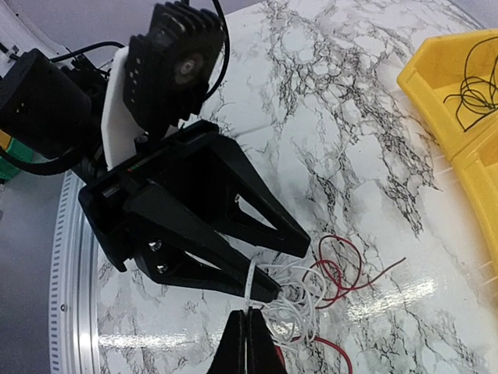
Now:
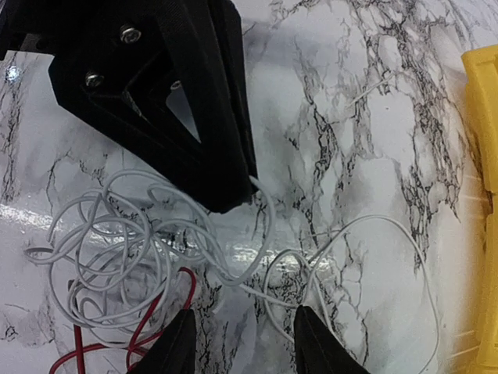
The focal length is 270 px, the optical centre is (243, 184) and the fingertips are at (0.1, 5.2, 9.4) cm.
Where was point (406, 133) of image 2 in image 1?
[377, 158]
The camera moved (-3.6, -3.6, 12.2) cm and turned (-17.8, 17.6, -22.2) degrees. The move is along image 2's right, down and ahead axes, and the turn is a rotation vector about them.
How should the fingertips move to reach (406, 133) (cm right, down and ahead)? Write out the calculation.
Match in image 1: (377, 158)
Lens distortion: too large to triangulate
Depth: about 16.0 cm
Right of the camera: about 11.2 cm
Down from the camera: about -3.5 cm
Offset = (right, down, depth) - fingertips = (11.2, -3.5, 16.0) - (0.1, 5.2, 9.4) = (11.1, -8.7, 6.6) cm
Between the fingers? no
